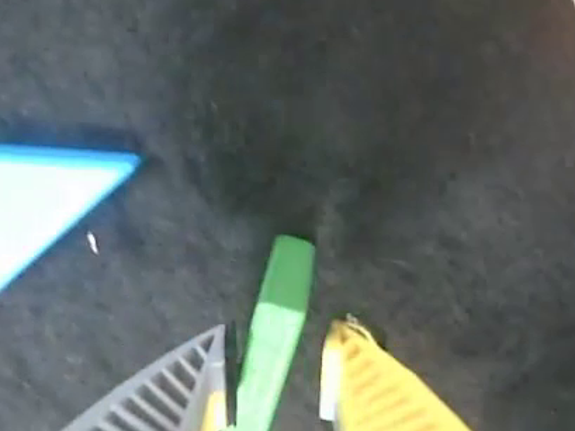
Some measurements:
How far does the spot at (118, 188) lie from the point of view of this shot? [m] Answer in a sentence.
=> The spot at (118, 188) has a depth from the camera of 0.134 meters.
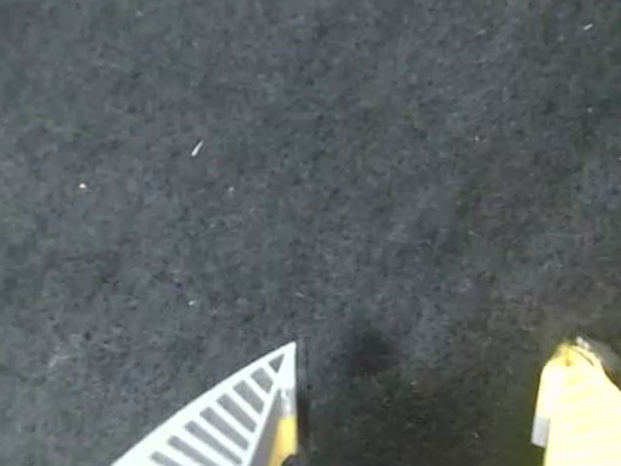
How far does the spot at (508, 60) lie from the point of view of this shot? [m] Answer in a sentence.
=> The spot at (508, 60) has a depth from the camera of 0.131 meters.
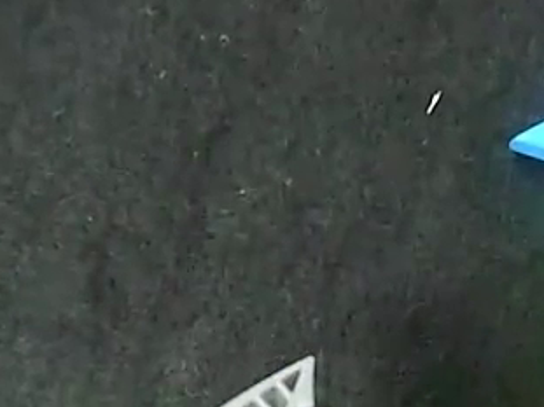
How far does the spot at (275, 34) lie from the point of view of this shot? [m] Answer in a sentence.
=> The spot at (275, 34) has a depth from the camera of 0.149 meters.
